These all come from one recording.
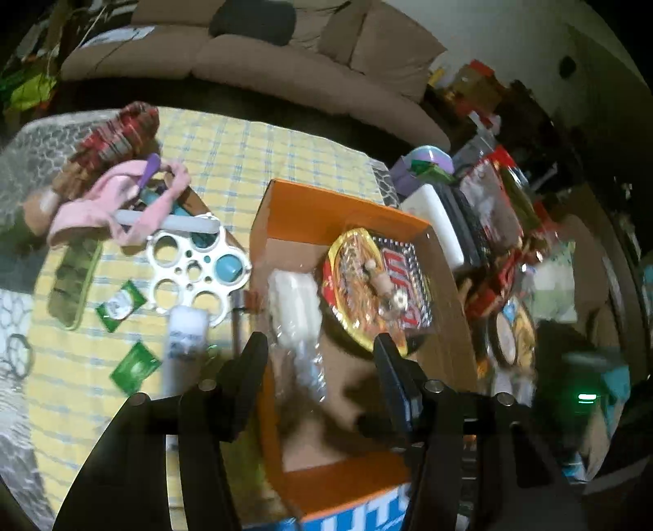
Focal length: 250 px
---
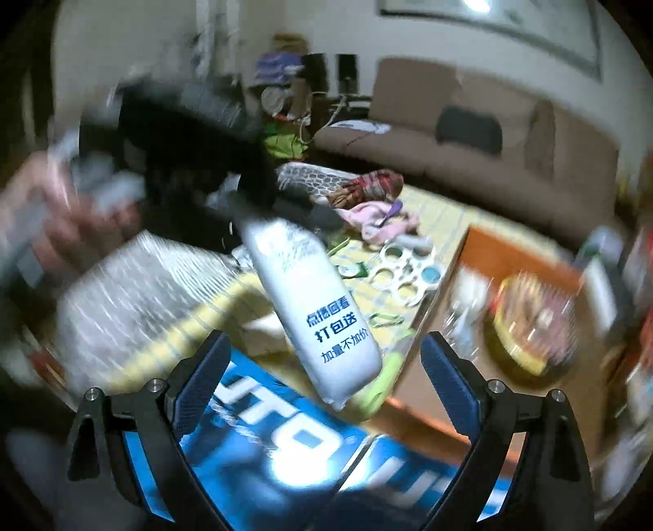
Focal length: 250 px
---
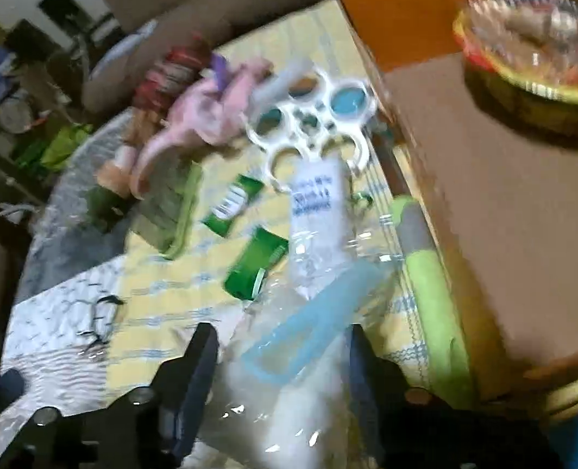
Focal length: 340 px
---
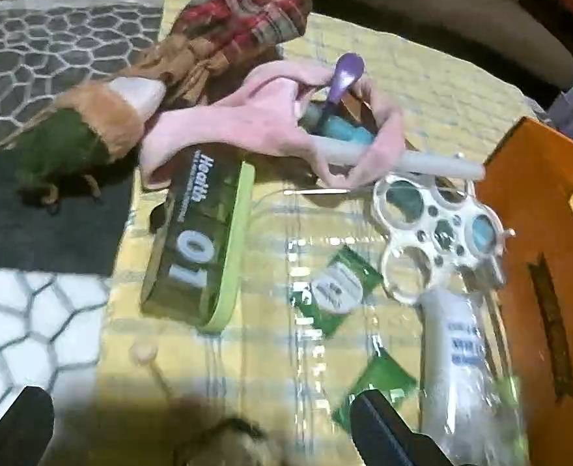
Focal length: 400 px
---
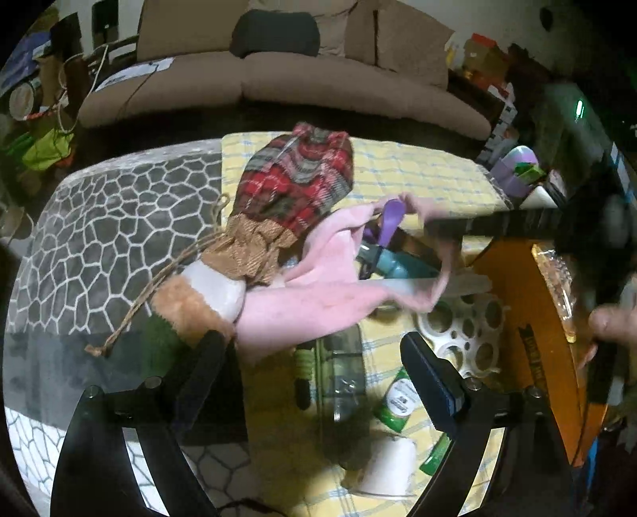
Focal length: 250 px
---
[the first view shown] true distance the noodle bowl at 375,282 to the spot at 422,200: 9.1 inches
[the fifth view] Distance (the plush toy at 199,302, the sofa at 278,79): 30.6 inches
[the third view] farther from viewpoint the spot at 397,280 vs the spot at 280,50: the spot at 280,50
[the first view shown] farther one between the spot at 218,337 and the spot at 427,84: the spot at 427,84
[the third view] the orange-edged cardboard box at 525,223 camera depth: 6.4 inches
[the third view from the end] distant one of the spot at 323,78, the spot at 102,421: the spot at 323,78
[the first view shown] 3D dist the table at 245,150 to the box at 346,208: 8.3 inches
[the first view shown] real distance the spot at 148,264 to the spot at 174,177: 4.6 inches
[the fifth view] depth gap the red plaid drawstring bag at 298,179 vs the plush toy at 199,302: 1.3 inches
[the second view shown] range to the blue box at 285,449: 6.0 inches
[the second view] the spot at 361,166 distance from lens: 45.4 inches
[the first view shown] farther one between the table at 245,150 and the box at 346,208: the table
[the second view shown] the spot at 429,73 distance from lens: 45.2 inches
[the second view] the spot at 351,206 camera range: 18.9 inches
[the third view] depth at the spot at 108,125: 22.5 inches
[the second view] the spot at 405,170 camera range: 40.8 inches
